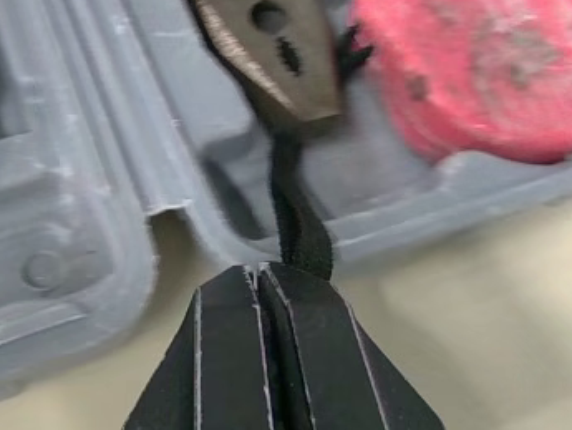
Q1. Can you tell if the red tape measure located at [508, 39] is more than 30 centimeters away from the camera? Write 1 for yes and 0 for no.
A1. 0

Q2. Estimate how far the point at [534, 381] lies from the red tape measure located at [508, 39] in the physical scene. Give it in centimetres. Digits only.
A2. 7.3

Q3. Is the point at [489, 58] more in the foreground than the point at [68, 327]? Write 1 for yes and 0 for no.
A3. 0

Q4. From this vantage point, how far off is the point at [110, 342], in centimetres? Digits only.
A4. 10.5

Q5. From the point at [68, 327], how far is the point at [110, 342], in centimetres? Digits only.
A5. 0.8

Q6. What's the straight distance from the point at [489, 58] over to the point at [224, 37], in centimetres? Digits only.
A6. 5.7

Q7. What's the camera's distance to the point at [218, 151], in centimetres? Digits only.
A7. 12.9

